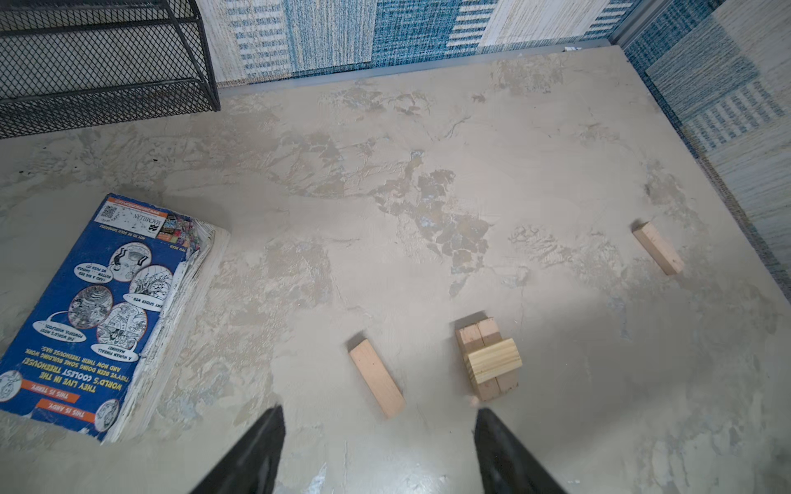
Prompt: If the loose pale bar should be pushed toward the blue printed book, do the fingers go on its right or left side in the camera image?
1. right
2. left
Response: 1

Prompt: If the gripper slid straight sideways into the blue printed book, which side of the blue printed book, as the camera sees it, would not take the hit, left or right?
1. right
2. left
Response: 2

